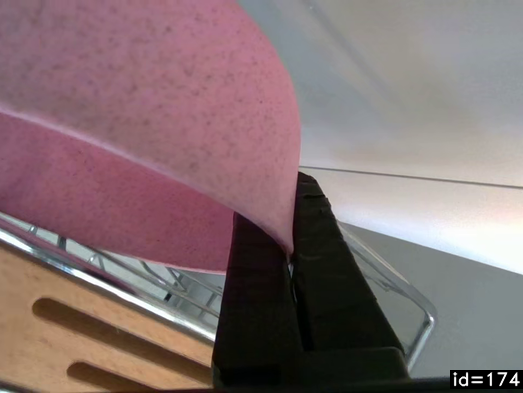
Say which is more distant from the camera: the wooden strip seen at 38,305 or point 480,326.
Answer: point 480,326
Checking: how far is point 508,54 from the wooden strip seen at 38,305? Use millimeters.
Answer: about 252mm
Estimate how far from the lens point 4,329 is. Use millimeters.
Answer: about 126mm
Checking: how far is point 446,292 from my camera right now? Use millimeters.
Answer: about 246mm
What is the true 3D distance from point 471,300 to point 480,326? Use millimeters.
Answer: about 17mm
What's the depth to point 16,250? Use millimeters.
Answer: about 123mm
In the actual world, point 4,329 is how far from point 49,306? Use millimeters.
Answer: about 16mm
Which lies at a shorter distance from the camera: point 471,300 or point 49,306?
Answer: point 49,306
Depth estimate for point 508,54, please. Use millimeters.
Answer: about 191mm
